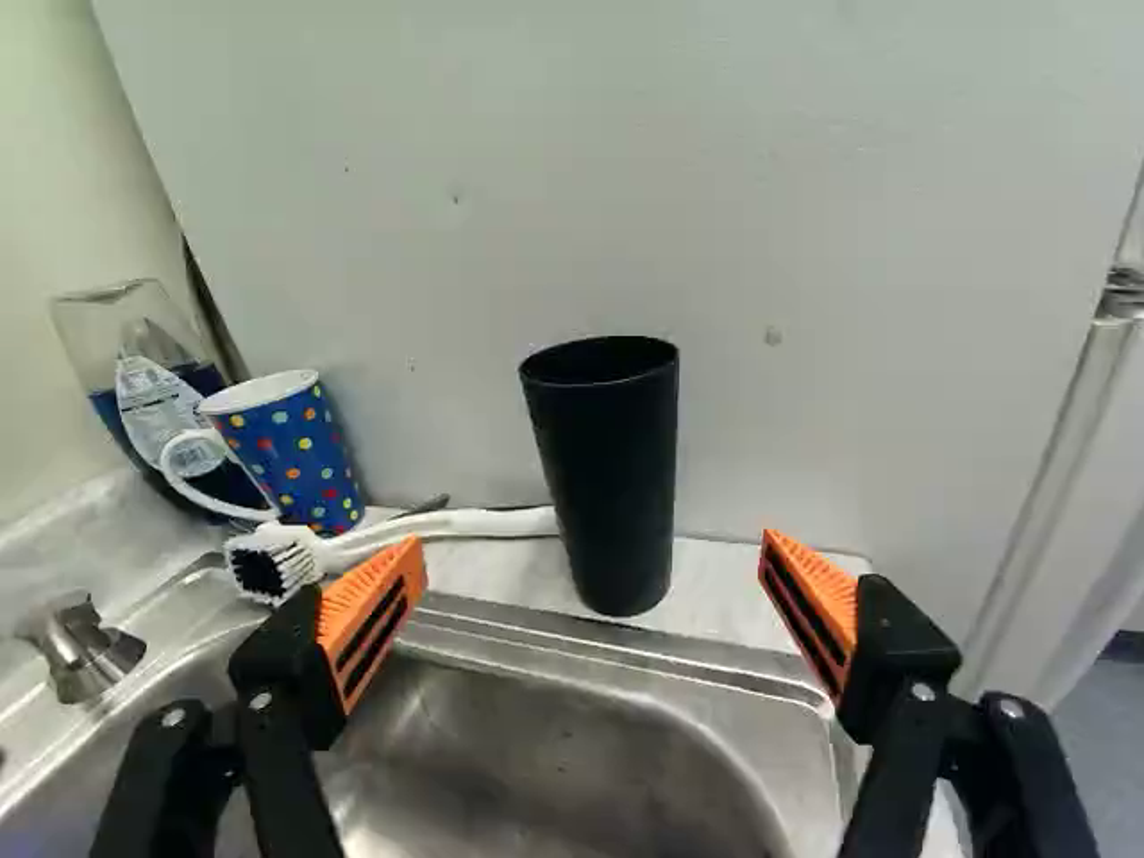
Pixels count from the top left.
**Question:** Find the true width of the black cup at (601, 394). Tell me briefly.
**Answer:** About 7.6 cm, judging by the image.

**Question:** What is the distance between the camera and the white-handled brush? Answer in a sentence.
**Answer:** That's 31.4 cm.

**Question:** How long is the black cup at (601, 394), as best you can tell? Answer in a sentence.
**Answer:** It comes to about 18.3 cm.

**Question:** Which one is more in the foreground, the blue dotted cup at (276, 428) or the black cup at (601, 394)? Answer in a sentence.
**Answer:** It's the black cup.

